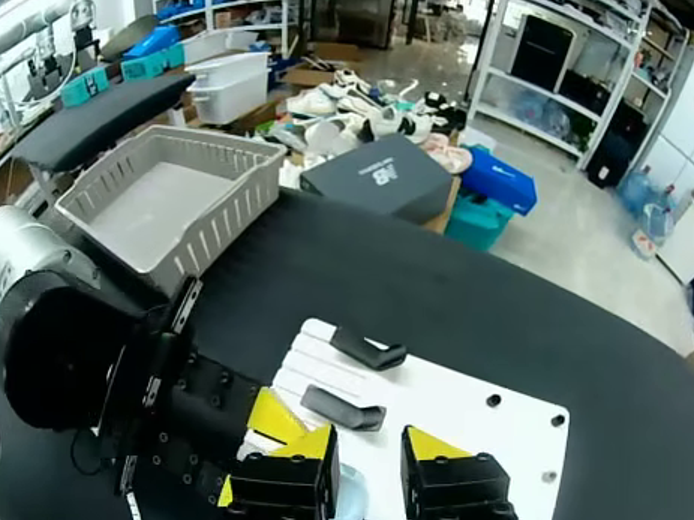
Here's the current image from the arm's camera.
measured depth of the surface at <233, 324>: 315 millimeters.
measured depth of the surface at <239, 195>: 363 millimeters.
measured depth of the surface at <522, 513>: 181 millimeters.
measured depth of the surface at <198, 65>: 1313 millimeters.
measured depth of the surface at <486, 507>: 57 millimeters.
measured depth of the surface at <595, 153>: 2119 millimeters.
